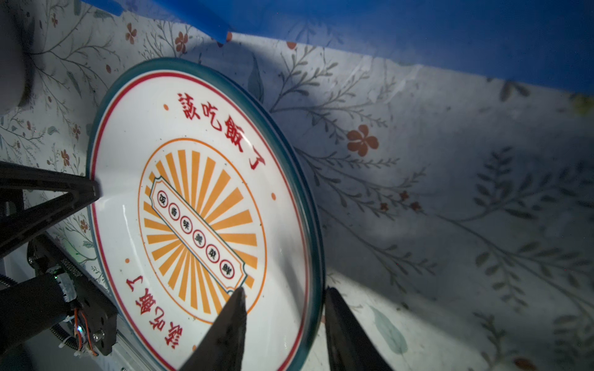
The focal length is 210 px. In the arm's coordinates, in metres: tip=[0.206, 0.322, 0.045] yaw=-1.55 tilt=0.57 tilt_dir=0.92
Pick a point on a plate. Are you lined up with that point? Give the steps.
Plate: at (203, 215)
Spot straight below the gripper: (293, 286)
Error right in the picture: about -0.071 m
Error up in the picture: about 0.022 m
Picture right, in the arm's axes = (cos(yaw), sin(yaw)) = (cos(-1.55), sin(-1.55)) = (0.021, -1.000)
Picture up, in the arm's axes = (-sin(yaw), cos(yaw)) = (1.000, 0.021)
Move = error right * picture right + error up * picture up = -0.071 * (0.021, -1.000) + 0.022 * (1.000, 0.021) = (0.021, 0.071) m
Target = tip + move = (0.206, 0.322) + (0.021, 0.071) = (0.227, 0.393) m
Length of the move = sqrt(0.021^2 + 0.071^2) = 0.074 m
Lined up (within 0.02 m)? 0.074 >= 0.02, so no
